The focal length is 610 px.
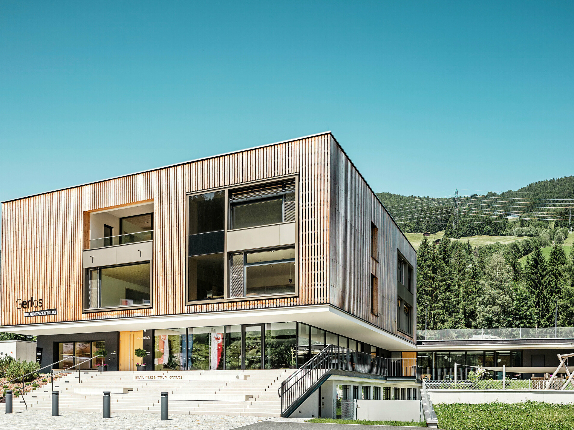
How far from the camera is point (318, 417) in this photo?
23963mm

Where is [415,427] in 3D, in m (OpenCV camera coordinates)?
(3.41, 5.63, 16.30)

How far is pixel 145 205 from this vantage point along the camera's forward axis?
31297 mm

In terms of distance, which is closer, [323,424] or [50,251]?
[323,424]

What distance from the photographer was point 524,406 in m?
26.9

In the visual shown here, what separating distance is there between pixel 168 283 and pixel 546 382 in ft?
68.0

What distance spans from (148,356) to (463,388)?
58.5 ft

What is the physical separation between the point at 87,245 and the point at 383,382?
61.6ft

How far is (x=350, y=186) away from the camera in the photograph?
28.2m

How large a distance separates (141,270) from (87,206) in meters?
4.39

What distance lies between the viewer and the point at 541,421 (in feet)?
63.1

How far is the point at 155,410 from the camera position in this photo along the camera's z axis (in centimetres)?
2200

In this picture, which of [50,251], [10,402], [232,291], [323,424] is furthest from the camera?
[50,251]

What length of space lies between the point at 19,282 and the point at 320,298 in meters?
17.6

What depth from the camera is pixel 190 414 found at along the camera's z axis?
2113 centimetres

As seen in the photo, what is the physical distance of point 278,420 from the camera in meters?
19.0

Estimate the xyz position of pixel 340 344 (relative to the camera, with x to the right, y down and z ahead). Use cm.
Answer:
(285, 695, 3281)

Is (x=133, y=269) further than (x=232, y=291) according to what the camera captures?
Yes

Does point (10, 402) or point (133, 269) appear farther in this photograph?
point (133, 269)

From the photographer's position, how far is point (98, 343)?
3223 centimetres

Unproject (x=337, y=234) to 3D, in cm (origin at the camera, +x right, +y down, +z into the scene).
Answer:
(212, 81, 2562)

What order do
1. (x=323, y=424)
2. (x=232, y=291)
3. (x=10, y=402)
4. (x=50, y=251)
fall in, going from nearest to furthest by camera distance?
(x=323, y=424) → (x=10, y=402) → (x=232, y=291) → (x=50, y=251)

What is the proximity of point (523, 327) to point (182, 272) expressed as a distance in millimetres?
58388
